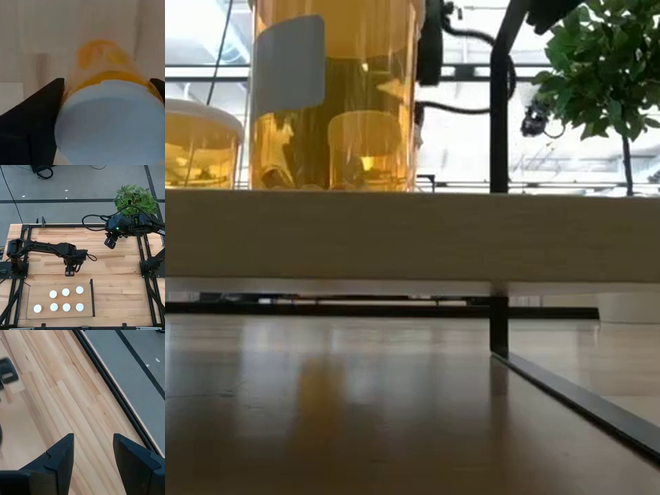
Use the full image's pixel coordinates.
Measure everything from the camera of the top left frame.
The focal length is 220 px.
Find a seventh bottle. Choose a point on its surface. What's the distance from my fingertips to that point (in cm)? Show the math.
Where the fingertips would meet: pixel (110, 91), depth ≈ 11.0 cm
Seventh bottle: pixel (113, 115), depth ≈ 7.7 cm
Ahead = object depth − fingertip depth = 7.7 − 11.0 = -3.3 cm
Right of the fingertips ≈ -0.2 cm
Down from the fingertips ≈ 0.3 cm
Straight-line distance = √(ahead² + right² + down²) = √((-3.3)² + (-0.2)² + 0.3²) = 3.3 cm
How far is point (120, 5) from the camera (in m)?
0.170
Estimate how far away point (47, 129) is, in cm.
7.4
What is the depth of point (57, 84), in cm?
9.7
